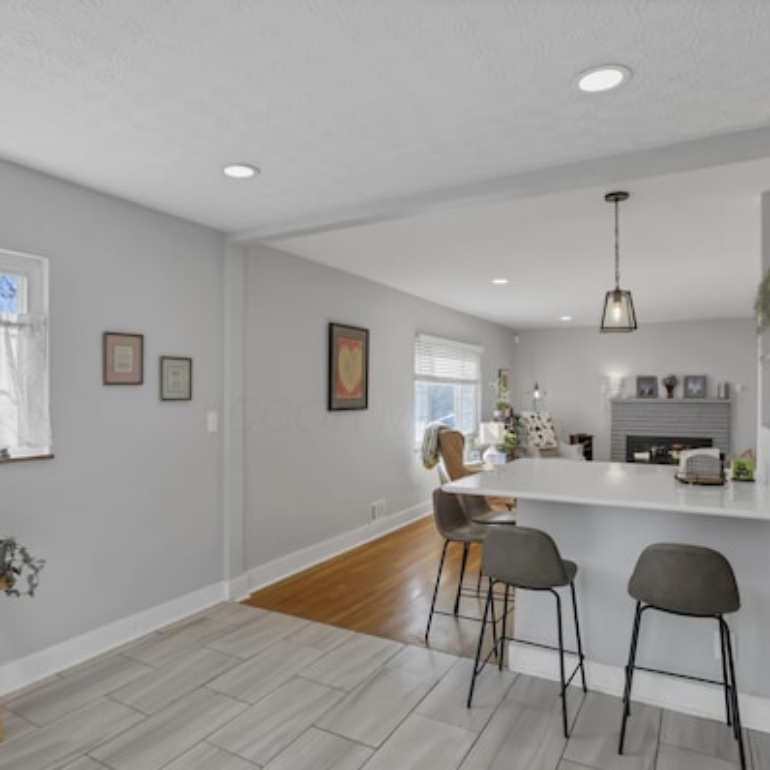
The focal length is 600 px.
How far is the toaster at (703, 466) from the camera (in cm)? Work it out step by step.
Endpoints: (675, 472), (725, 472)
True span ≈ 23.6 cm
Span in the image = 725 - 675 = 50 px
Depth = focal length · true span / span in the image = 600 · 23.6 / 50 = 283.2 cm
